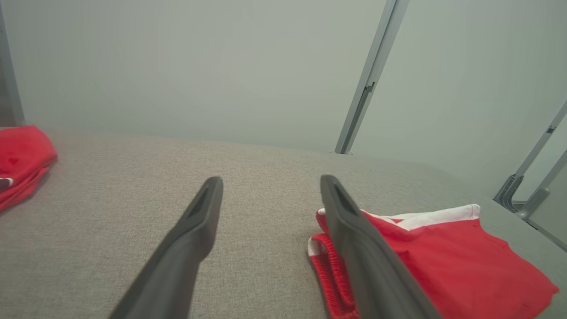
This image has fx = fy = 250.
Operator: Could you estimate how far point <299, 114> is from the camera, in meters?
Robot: 0.803 meters
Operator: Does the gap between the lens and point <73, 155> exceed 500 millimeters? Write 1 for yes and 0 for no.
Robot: 0
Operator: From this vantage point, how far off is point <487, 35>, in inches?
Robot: 32.1 inches
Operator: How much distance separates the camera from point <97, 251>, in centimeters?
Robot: 20.6 centimeters
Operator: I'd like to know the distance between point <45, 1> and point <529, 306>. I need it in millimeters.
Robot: 980 millimeters
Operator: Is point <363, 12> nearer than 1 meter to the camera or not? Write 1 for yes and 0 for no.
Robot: 1
